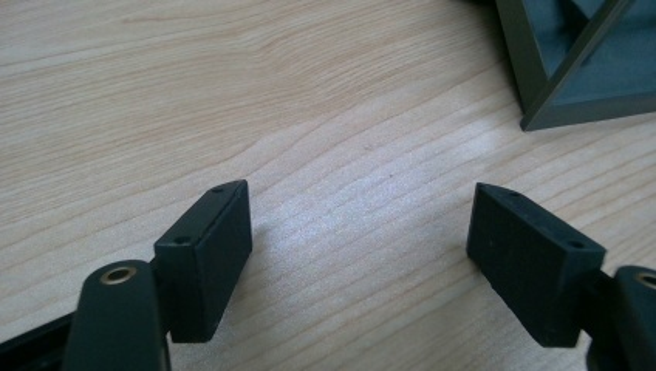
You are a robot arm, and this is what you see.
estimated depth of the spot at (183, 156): 12.9 cm.
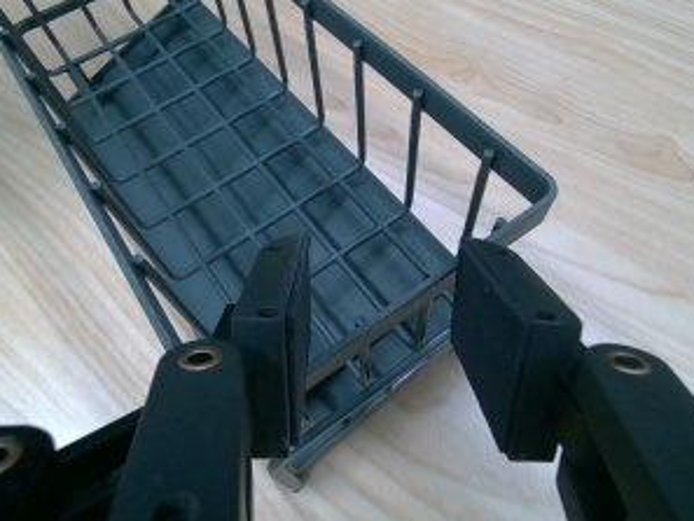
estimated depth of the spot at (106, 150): 25.7 cm.
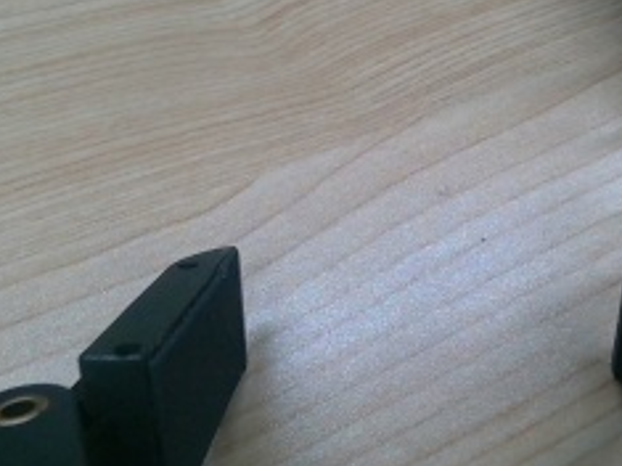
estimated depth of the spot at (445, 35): 15.4 cm.
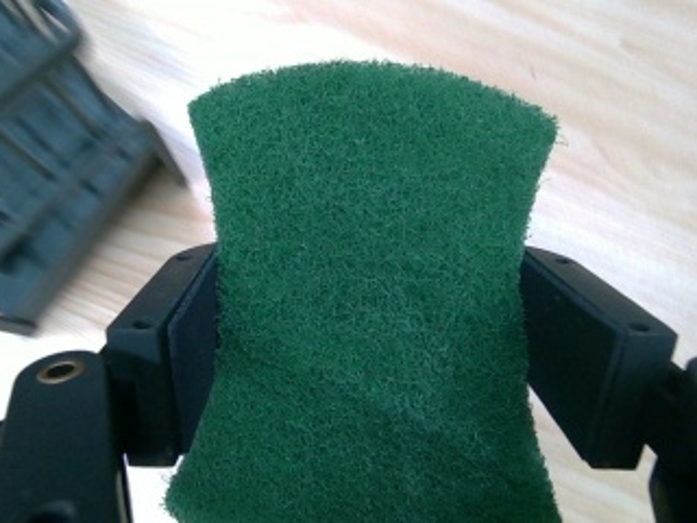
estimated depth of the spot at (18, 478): 4.6 cm.
